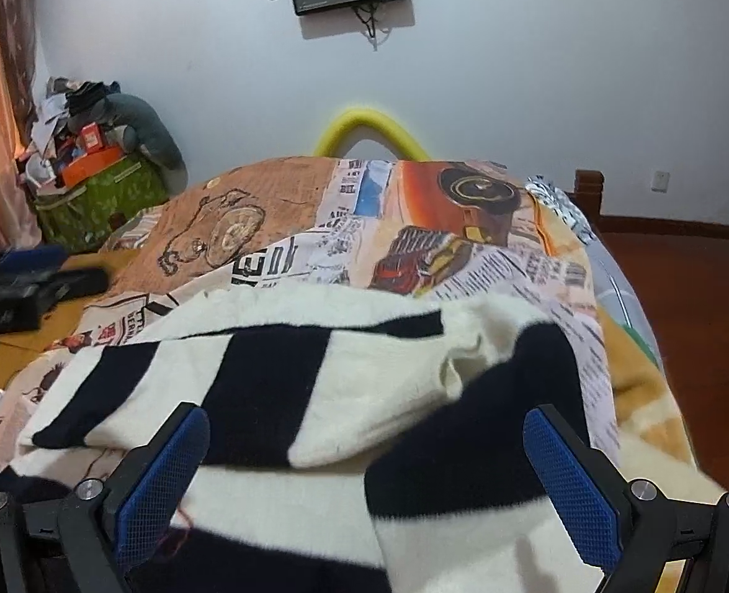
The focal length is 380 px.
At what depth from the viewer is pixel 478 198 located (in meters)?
0.58

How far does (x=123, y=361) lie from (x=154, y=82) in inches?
62.55

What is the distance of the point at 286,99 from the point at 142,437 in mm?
1409

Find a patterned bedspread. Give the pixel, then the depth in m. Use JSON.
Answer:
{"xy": [264, 228], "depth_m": 0.611}

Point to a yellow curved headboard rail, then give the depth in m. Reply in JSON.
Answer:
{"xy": [365, 117], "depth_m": 1.328}

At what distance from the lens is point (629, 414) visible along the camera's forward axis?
0.728 ft

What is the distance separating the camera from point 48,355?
1.361 ft

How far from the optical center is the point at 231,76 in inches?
51.35

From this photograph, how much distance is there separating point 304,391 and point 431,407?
0.312ft

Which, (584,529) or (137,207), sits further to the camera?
(137,207)

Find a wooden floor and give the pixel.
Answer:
(704, 290)

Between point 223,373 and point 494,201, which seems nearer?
point 223,373

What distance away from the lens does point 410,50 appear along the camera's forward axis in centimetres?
116.2

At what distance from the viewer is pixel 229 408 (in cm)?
27.0

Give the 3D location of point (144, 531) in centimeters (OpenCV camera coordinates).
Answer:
(-5.1, 5.4, 6.6)

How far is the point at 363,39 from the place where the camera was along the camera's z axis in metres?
1.16

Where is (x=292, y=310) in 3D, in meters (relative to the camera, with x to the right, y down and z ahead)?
(-0.065, 0.012, 0.343)

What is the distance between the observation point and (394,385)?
0.24m

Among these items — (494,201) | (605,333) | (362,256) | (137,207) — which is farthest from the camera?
(137,207)

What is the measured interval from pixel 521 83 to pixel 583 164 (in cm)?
41.3
